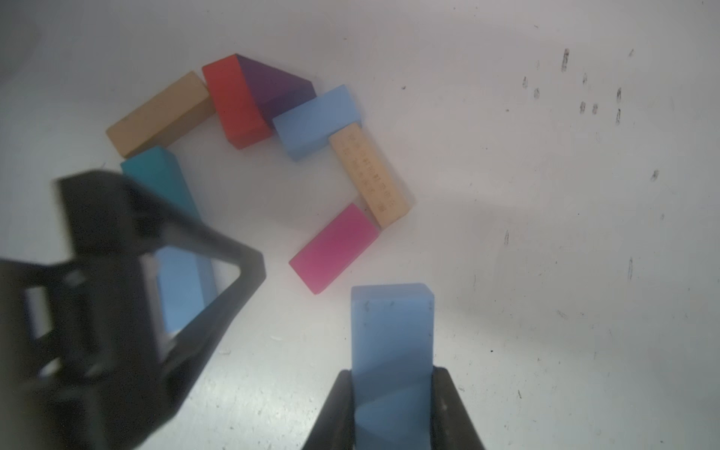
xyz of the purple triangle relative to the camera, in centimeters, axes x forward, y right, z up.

[16.9, -5.5, 8.6]

